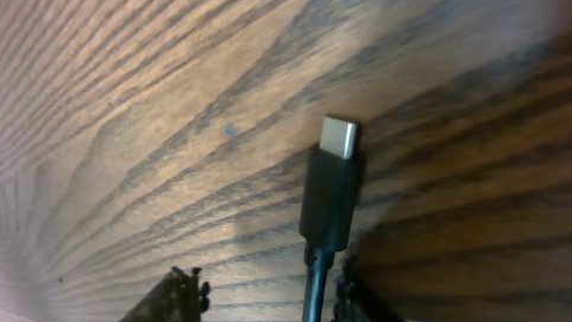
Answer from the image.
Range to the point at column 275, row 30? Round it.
About 8 cm from the camera.

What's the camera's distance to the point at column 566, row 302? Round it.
Estimated at 7 cm.

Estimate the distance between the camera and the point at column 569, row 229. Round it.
It's roughly 6 cm from the lens.

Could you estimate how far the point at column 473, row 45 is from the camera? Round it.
Depth: 6 cm.

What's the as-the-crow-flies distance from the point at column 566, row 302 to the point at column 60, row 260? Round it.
roughly 25 cm

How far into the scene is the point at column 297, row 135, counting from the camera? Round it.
It's roughly 9 cm from the lens.

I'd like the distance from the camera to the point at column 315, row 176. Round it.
I'd say 8 cm.

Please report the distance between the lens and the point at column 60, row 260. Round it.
Approximately 23 cm.

